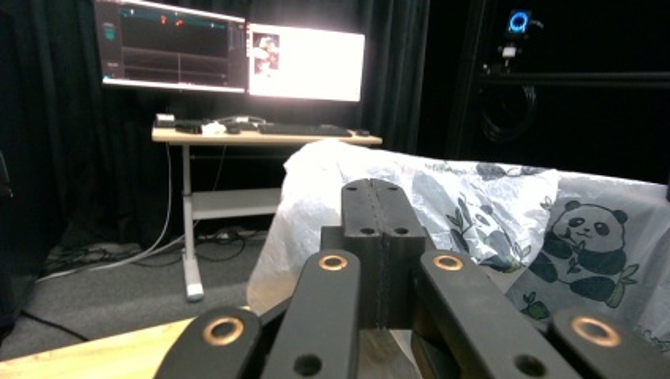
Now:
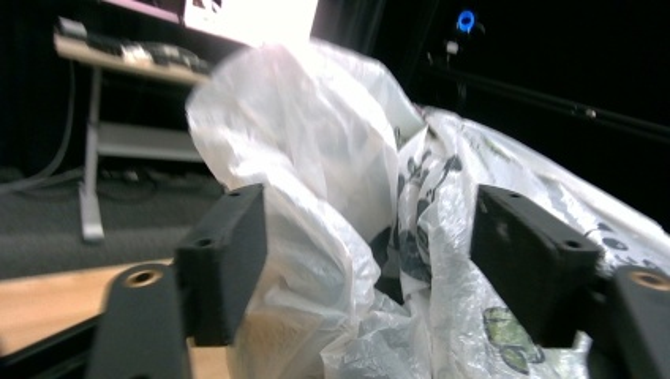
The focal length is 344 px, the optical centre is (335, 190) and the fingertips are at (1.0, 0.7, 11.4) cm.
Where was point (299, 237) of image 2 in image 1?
[296, 253]
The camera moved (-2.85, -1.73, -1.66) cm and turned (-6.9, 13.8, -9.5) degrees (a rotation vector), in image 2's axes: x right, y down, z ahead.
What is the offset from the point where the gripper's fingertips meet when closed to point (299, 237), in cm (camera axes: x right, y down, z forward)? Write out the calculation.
Match in image 1: (296, 253)
Lens distortion: small
Corrected for the turn = (296, 253) rotated by (6.9, -13.8, 9.5) degrees = (202, 199)
Shift in x = 202 - 299 = -97 px
Pixels from centre = 202 - 335 = -133 px
Depth = (focal length * move right - pixels from centre * move ahead) / shift = (344 * (-2.85) - (-133) * (-1.66)) / (-97) = (-980.4 - 220.78) / (-97) = -1201.18 / (-97) = 12.4 cm
Right of the camera = (x - centre x) * depth / focal length = (299 - 335) * 12.4 / 344 = -1.3 cm
Down from the camera = (y - centre y) * depth / focal length = (237 - 190) * 12.4 / 344 = 1.7 cm
From the fingertips = (right, down, depth) - fingertips = (-1.3, 1.7, 12.4) - (1.0, 0.7, 11.4) = (-2.3, 1.0, 1.0) cm
Between the fingers? maybe
